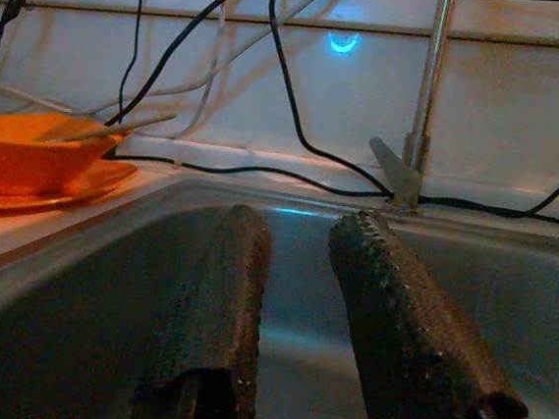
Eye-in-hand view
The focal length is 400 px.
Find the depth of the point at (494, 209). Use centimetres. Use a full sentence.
Looking through the camera, the point at (494, 209) is about 44.4 cm away.
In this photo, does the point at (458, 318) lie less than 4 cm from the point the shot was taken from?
No.
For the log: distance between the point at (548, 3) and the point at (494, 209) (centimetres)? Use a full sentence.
Taking depth into account, the point at (548, 3) and the point at (494, 209) are 21.4 cm apart.
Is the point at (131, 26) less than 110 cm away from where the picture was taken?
Yes.
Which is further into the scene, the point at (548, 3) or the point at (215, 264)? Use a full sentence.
Comparing how far the point at (548, 3) and the point at (215, 264) are from the camera, the farther is the point at (548, 3).
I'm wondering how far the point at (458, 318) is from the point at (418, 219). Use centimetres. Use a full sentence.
As the crow flies, the point at (418, 219) to the point at (458, 318) is 36.5 cm.
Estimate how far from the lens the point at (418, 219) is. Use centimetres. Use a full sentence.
The distance between the lens and the point at (418, 219) is 41.0 cm.
